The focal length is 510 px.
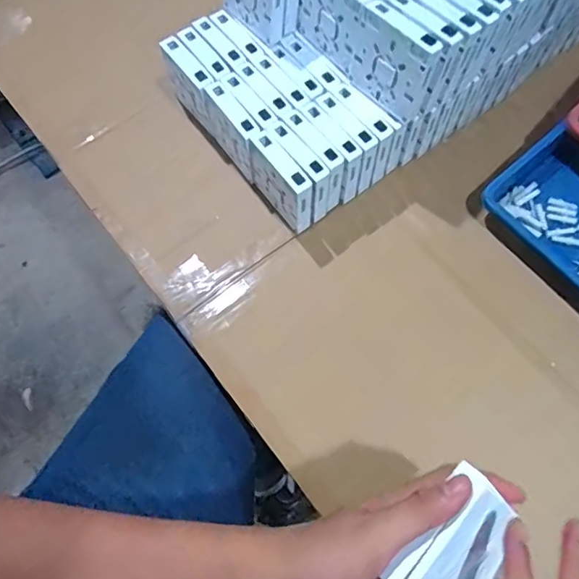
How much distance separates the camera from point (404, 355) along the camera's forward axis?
61.5 centimetres

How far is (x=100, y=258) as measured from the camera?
131.1 centimetres

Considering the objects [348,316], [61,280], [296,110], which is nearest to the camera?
[296,110]

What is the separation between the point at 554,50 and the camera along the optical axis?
0.633 meters

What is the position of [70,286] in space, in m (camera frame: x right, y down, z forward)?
(-0.566, -0.009, 1.318)

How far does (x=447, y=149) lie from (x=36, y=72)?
2.367 ft

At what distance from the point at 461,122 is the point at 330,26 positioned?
0.652 feet

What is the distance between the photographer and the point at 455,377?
60.7 centimetres

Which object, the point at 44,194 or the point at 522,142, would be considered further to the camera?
the point at 44,194

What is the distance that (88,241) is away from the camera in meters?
1.328

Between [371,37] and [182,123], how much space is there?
0.886ft

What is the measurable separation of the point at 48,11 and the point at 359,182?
61.7cm

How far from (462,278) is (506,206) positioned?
0.094m

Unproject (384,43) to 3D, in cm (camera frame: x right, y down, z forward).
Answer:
(9.2, -23.8, 48.5)

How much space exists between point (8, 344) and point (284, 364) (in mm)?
1009

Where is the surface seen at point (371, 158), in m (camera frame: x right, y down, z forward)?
(0.088, -0.141, 0.540)

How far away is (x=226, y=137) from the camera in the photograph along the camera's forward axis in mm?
592

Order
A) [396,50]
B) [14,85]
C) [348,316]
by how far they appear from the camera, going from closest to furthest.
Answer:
[396,50], [348,316], [14,85]

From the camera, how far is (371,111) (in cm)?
53.6

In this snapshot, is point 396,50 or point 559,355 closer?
point 396,50

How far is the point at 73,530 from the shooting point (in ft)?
1.103

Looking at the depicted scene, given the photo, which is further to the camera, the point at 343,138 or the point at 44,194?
the point at 44,194

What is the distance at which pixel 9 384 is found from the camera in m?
1.277
